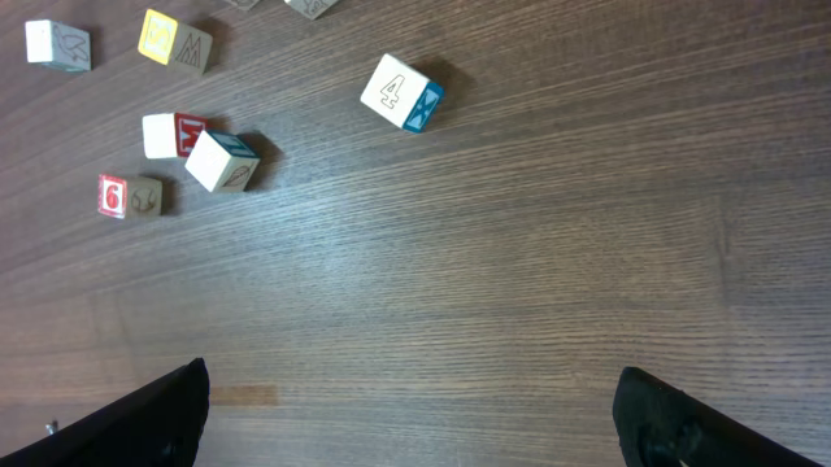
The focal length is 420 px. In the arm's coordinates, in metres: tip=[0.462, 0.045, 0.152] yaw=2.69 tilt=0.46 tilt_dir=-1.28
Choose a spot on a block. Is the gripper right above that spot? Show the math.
Block: at (403, 95)
Going straight down, the gripper lands at: (501, 268)
Offset right in the image ≈ -0.051 m
Offset up in the image ≈ 0.096 m
Image right, in the arm's axes = (cos(yaw), sin(yaw)) = (cos(2.69), sin(2.69)) = (-0.900, 0.436)
Image up, in the arm's axes = (-sin(yaw), cos(yaw)) = (-0.436, -0.900)
Move = offset right × image right + offset up × image up = -0.051 × (-0.900, 0.436) + 0.096 × (-0.436, -0.900) = (0.004, -0.109) m
New position = tip + move = (0.462, 0.045) + (0.004, -0.109) = (0.466, -0.064) m
Length of the move = √(0.004² + (-0.109)²) = 0.109 m
Lined up (within 0.02 m)? 0.109 ≥ 0.02, so no
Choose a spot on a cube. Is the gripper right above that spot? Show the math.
Cube: at (56, 40)
Going straight down, the gripper lands at: (501, 268)
Offset right in the image ≈ -0.339 m
Offset up in the image ≈ 0.159 m
Image right, in the arm's axes = (cos(yaw), sin(yaw)) = (cos(2.69), sin(2.69)) = (-0.900, 0.436)
Image up, in the arm's axes = (-sin(yaw), cos(yaw)) = (-0.436, -0.900)
Move = offset right × image right + offset up × image up = -0.339 × (-0.900, 0.436) + 0.159 × (-0.436, -0.900) = (0.236, -0.291) m
New position = tip + move = (0.462, 0.045) + (0.236, -0.291) = (0.698, -0.246) m
Length of the move = √(0.236² + (-0.291)²) = 0.375 m
Lined up (within 0.02 m)? 0.375 ≥ 0.02, so no
